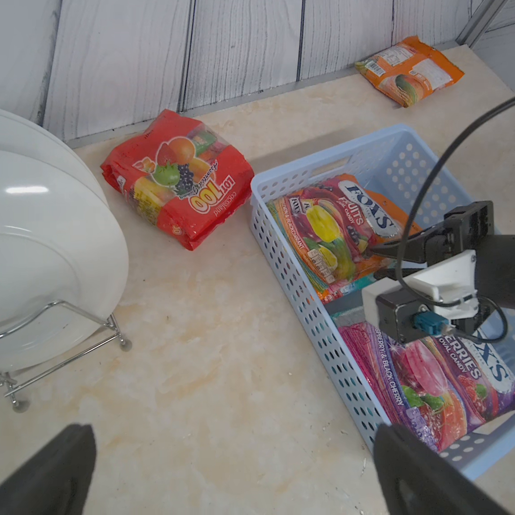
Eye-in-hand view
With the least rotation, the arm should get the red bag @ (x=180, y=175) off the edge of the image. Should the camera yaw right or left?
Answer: right
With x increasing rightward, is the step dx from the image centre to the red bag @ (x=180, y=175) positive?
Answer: no
